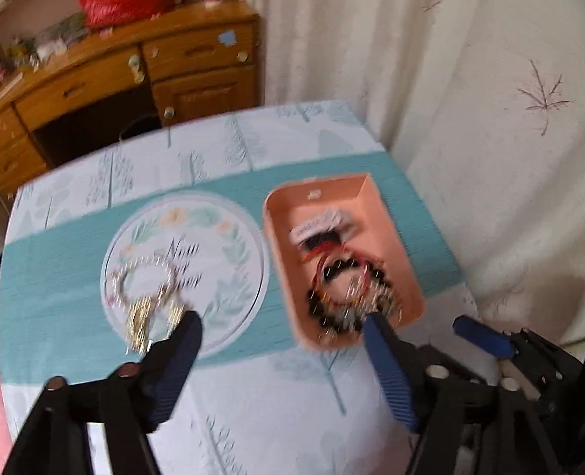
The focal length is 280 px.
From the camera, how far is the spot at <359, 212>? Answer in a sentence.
Its depth is about 342 mm.
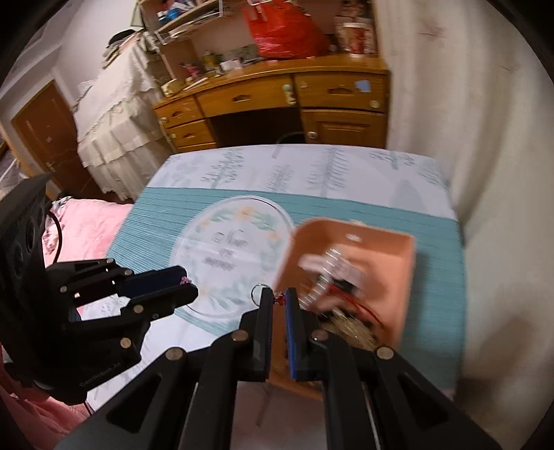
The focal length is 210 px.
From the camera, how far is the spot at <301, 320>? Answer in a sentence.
Its depth is about 95 mm.
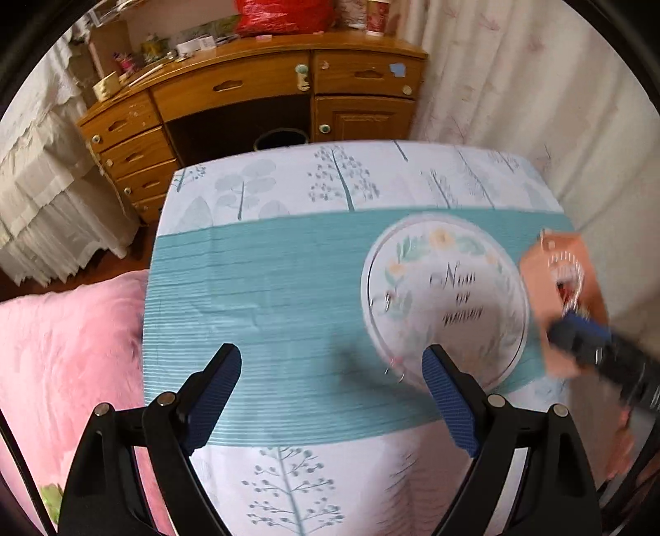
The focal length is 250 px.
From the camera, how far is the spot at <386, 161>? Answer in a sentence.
Its depth is about 321 mm.
